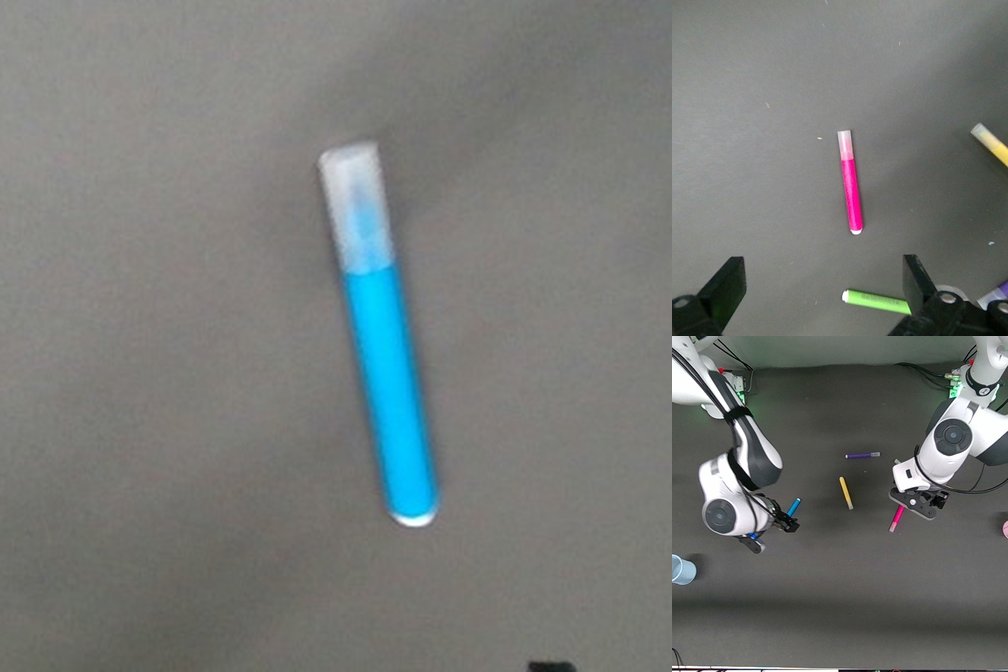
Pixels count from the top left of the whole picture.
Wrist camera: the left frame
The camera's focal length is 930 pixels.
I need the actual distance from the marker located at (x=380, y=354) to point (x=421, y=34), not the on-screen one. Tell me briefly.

Estimated: 9.5 cm.

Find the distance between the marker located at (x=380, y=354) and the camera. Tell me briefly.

Somewhere near 29.1 cm.

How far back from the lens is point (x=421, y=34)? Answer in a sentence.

Its depth is about 25.7 cm.

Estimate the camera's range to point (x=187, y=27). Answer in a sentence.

Its depth is about 24.5 cm.

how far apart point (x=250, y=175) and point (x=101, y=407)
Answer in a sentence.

It's about 8.8 cm.

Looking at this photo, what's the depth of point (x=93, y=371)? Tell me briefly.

Approximately 28.5 cm.

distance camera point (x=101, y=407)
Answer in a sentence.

It's about 29.1 cm away.

